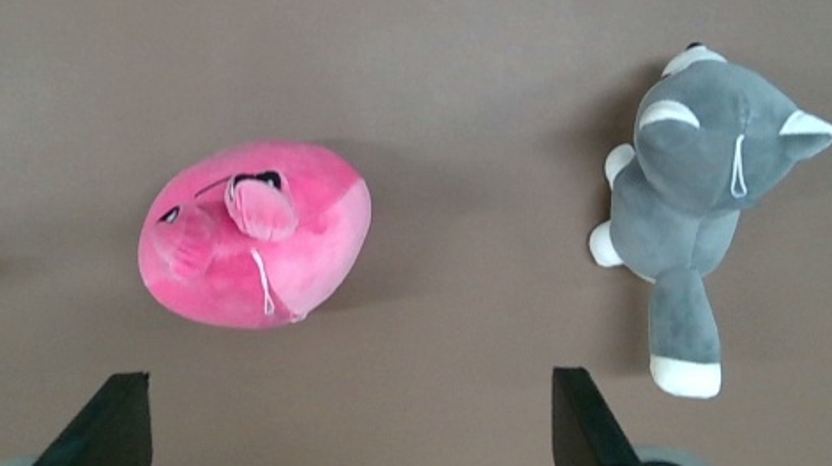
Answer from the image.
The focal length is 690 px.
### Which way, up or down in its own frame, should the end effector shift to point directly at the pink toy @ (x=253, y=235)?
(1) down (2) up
(1)

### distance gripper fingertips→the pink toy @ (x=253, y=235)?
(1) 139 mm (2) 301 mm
(2)

